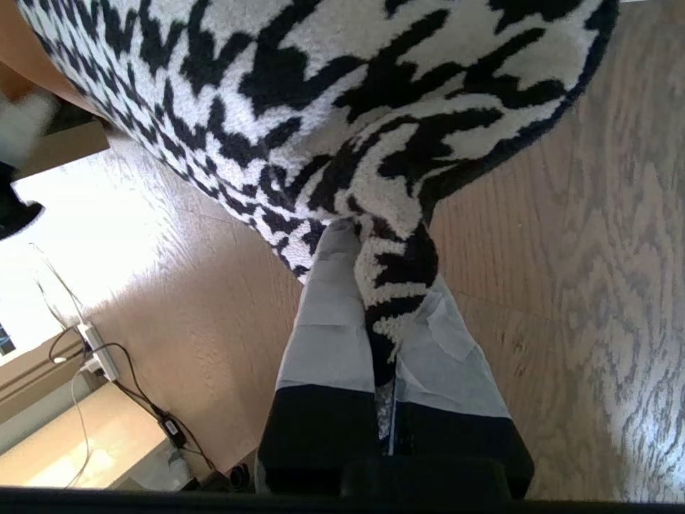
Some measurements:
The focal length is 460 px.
**Question:** I'd like the distance from the camera to point (226, 320). Round it.
**Answer:** about 72 cm

**Question:** camera to point (66, 257) distance pls
Round it.
**Answer:** about 118 cm

**Question:** Which one is closer up, point (661, 205) or point (223, 454)?
**Answer:** point (661, 205)

**Question:** Measure the straight-line distance from point (223, 454) to point (661, 205). Round it.
**Answer:** about 111 cm

**Question:** In three-dimensional space, how far apart are point (108, 280) and point (226, 320)? Round it.
**Answer:** about 47 cm

**Question:** Of the two, point (178, 401) and point (141, 286), which one is farther back?
**Answer:** point (178, 401)

